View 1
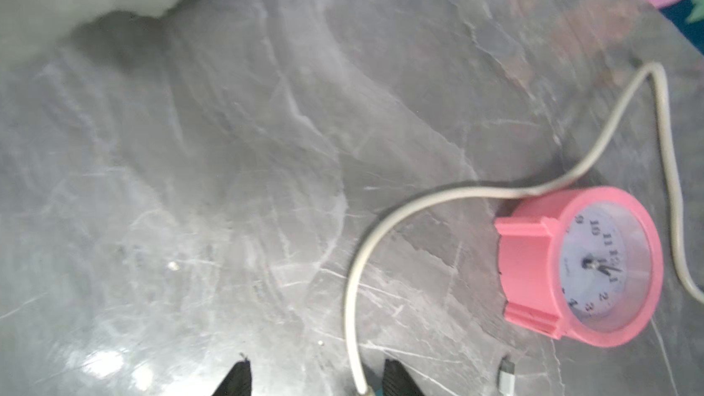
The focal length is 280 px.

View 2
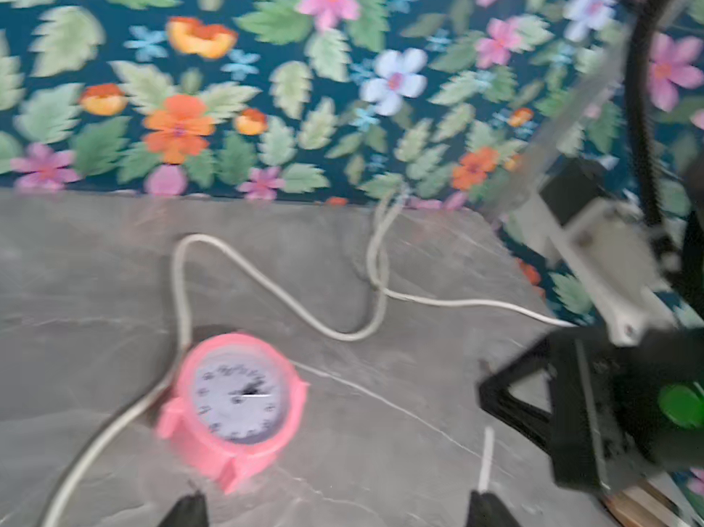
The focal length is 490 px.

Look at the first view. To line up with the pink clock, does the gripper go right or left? right
